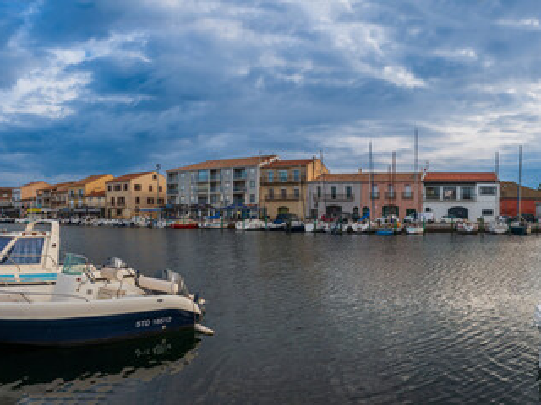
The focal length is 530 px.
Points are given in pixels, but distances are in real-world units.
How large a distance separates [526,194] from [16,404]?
77.4 metres

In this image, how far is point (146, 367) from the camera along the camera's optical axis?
10.5 meters

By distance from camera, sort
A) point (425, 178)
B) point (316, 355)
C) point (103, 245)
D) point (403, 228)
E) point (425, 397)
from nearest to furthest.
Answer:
point (425, 397), point (316, 355), point (103, 245), point (403, 228), point (425, 178)

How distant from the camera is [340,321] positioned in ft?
47.3

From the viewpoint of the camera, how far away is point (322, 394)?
908cm

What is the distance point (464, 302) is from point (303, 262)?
1356 cm

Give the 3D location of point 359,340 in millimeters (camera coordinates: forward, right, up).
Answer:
(12487, 2160, -3281)

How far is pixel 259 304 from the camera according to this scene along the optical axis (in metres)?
17.0

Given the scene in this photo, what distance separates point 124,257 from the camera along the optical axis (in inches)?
1387

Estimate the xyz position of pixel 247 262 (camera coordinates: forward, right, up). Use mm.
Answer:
(29700, -1153, -3357)

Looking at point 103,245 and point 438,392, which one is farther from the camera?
point 103,245

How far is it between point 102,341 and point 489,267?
2067 centimetres

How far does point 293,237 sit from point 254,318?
40521 mm

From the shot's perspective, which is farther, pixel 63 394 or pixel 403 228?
pixel 403 228

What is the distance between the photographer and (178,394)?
919cm

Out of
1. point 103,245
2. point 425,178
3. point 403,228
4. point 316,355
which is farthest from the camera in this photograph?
point 425,178

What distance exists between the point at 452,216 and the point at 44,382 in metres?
66.0

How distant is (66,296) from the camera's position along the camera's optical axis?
11.6 meters

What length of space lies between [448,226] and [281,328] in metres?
52.0

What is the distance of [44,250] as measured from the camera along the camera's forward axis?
665 inches

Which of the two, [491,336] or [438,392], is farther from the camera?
[491,336]

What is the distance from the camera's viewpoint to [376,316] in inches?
590

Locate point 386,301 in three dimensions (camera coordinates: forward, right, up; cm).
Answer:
(1724, 388, -326)
